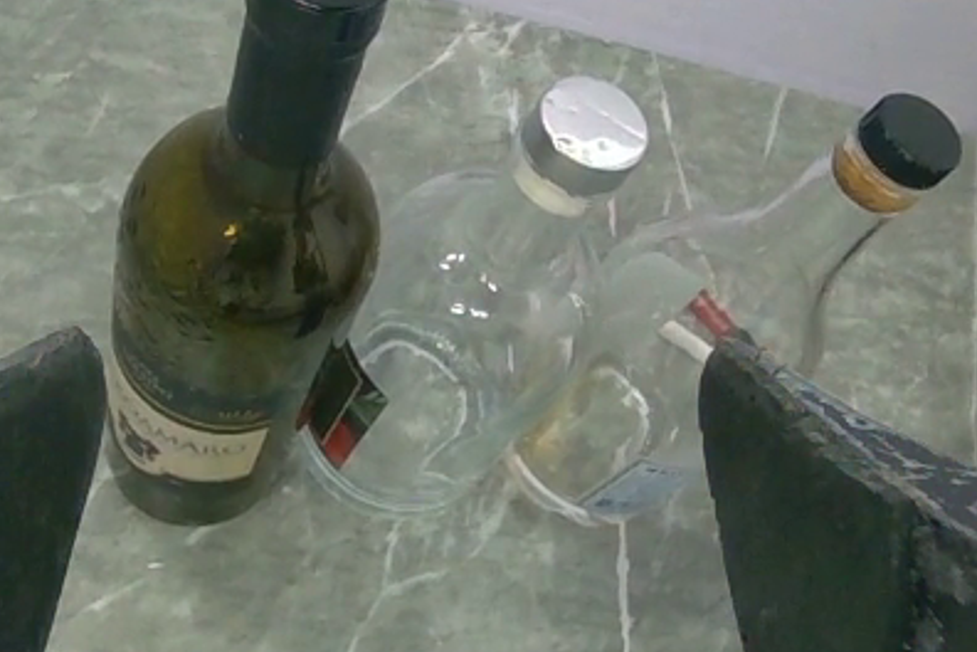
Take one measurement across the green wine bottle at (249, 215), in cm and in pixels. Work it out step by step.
Real size ≈ 7.0 cm
Endpoints: (121, 207), (375, 224)
Size in the image = √((375 − 121)² + (224 − 207)²) = 255 px
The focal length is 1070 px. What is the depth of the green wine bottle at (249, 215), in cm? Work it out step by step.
Depth = focal length × real size ÷ size in the image = 1070 × 7.0 ÷ 255 = 29.4 cm
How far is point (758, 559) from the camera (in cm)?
12.0
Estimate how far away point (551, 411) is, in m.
0.430
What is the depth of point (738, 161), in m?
0.637
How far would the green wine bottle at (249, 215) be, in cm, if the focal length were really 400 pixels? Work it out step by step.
Depth = focal length × real size ÷ size in the image = 400 × 7.0 ÷ 255 = 11.0 cm
